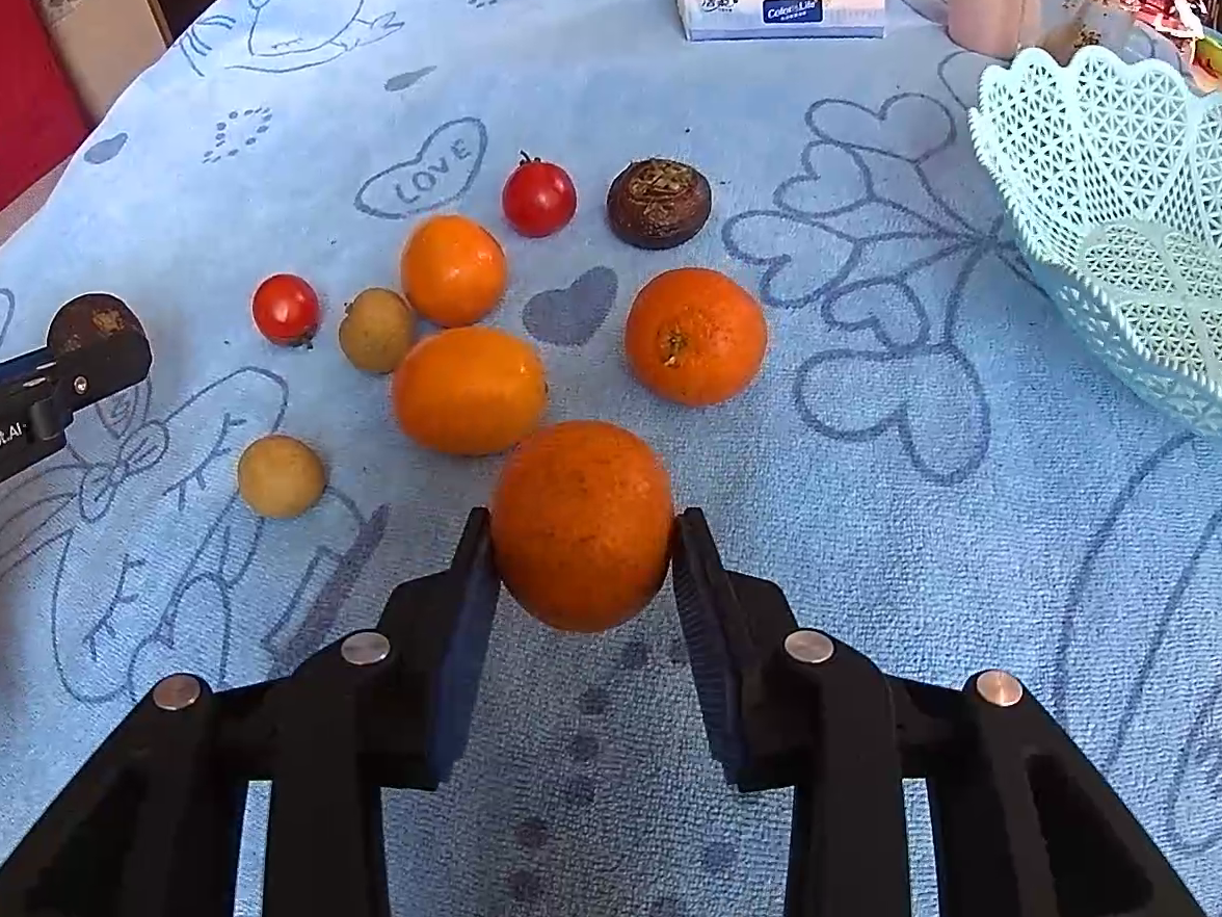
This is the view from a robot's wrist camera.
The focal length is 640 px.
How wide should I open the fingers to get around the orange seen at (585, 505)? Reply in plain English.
The orange seen at (585, 505) is approximately 32 mm in width.
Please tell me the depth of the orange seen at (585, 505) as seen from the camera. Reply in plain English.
The distance from the camera to the orange seen at (585, 505) is 107 mm.
